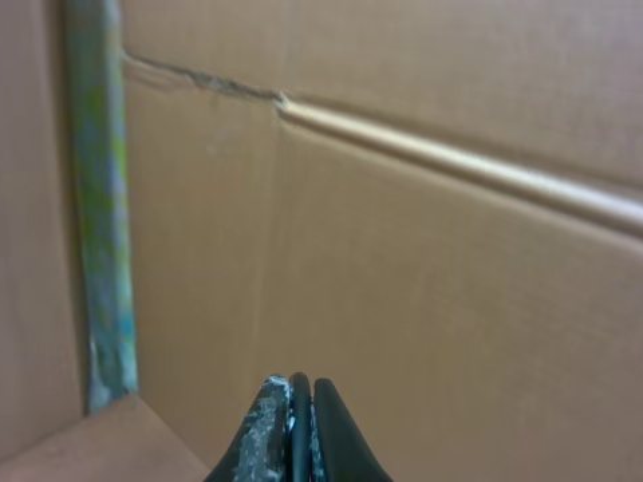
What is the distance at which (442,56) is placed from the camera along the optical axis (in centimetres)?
22.0

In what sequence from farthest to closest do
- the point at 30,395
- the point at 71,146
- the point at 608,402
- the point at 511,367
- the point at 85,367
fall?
the point at 85,367, the point at 30,395, the point at 71,146, the point at 511,367, the point at 608,402

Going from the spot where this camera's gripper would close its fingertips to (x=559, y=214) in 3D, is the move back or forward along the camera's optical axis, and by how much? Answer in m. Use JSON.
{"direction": "forward", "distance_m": 0.112}

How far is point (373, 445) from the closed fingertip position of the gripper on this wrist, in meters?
0.268

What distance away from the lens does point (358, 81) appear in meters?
0.252

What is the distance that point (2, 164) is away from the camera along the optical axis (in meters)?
0.369

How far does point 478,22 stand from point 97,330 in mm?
509

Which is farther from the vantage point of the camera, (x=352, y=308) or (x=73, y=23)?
(x=73, y=23)

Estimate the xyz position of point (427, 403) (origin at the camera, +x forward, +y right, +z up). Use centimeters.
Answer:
(28.7, 7.0, -10.7)

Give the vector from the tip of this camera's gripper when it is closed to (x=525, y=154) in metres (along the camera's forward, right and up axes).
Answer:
(0.113, 0.100, 0.076)

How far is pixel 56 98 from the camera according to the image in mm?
382

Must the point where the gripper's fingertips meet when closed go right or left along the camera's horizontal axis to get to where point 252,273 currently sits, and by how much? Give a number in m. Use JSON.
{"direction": "left", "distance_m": 0.055}

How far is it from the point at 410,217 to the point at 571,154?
8.8 centimetres

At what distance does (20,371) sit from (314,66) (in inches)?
17.58

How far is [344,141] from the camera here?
0.270 meters

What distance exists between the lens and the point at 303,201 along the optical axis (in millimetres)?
306

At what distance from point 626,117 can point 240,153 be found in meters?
0.242

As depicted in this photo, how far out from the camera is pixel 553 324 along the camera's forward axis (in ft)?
0.730

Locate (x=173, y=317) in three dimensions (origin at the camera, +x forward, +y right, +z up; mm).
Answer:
(474, -163, -85)

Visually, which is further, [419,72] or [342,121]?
[342,121]

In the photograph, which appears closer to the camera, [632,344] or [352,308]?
[632,344]

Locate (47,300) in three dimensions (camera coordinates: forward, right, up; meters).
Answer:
(0.450, -0.290, -0.063)

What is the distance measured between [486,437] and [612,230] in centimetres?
14.6

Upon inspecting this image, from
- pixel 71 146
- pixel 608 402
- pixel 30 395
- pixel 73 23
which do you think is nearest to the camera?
pixel 608 402

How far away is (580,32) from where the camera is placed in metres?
0.182

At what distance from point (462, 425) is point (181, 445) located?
401 mm

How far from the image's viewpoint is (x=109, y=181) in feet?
1.482
